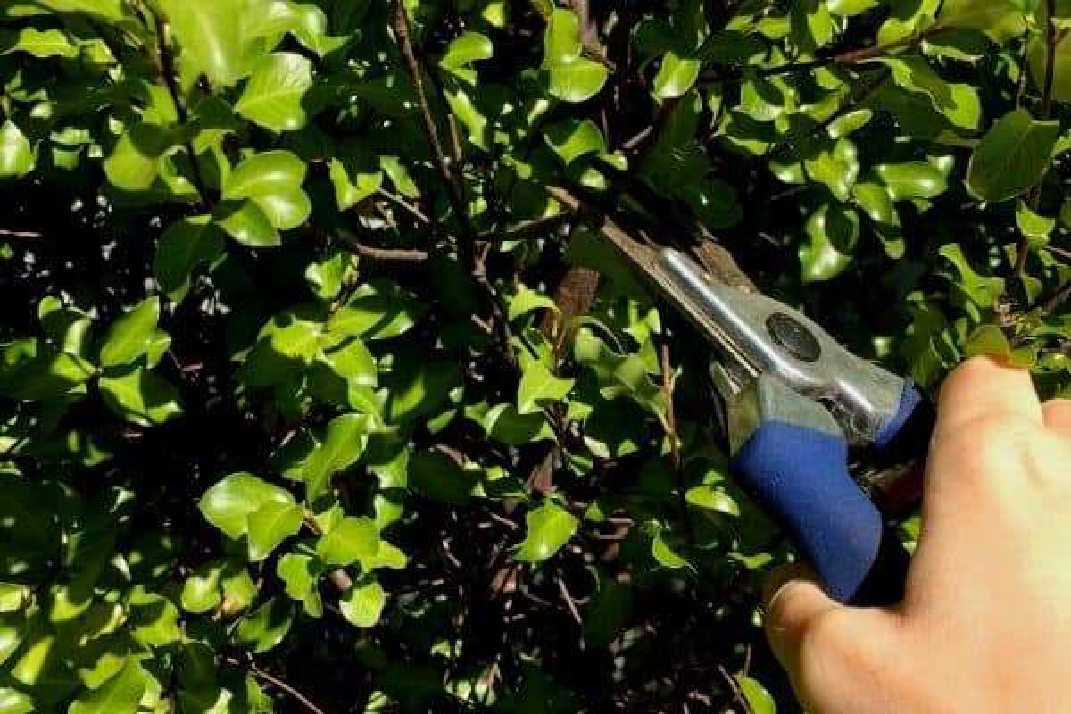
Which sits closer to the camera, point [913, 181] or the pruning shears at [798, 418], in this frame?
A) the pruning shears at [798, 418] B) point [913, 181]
A
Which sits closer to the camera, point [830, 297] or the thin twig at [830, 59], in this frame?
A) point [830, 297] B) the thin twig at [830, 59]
B
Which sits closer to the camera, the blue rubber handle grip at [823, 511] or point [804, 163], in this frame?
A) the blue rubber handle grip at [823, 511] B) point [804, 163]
A
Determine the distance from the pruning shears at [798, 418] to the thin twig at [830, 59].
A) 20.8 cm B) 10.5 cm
B
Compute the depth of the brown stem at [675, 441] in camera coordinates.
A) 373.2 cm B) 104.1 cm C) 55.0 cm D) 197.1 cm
C
